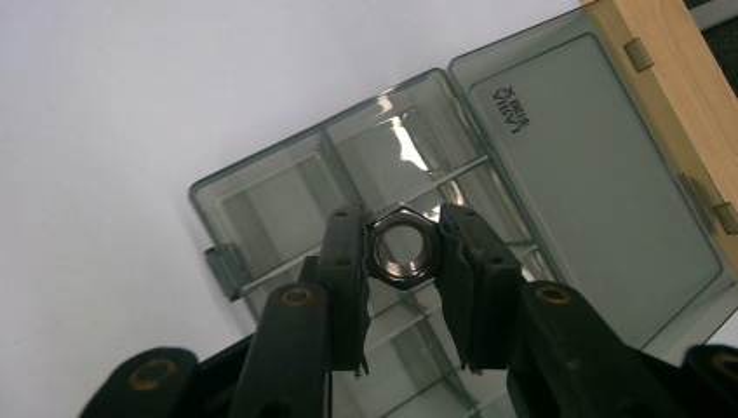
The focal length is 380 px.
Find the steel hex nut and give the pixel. (x=401, y=249)
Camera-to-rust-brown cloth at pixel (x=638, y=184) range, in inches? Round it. This image doesn't seem to have a rust-brown cloth in it.
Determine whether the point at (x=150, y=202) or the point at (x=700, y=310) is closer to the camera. the point at (x=150, y=202)
